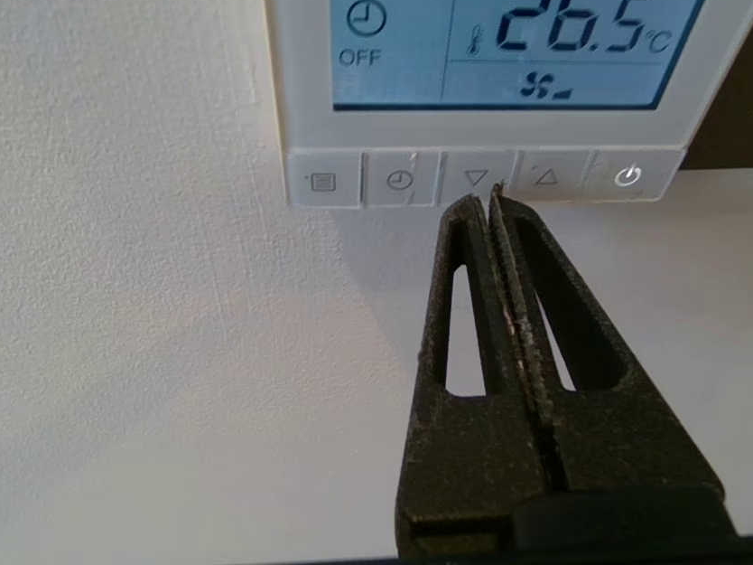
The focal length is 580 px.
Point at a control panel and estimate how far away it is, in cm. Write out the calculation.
Location: (496, 127)
Opposite edges: (272, 61), (733, 61)
Size in pixels = 733 - 272 = 461 px
Actual size: about 8.0 cm
Depth = focal length * actual size / size in pixels = 580 * 8.0 / 461 = 10.1 cm
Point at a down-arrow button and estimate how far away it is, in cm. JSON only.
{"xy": [476, 178], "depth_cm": 11.6}
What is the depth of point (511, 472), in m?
0.07
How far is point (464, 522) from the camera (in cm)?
6.7
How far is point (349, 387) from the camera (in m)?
0.21
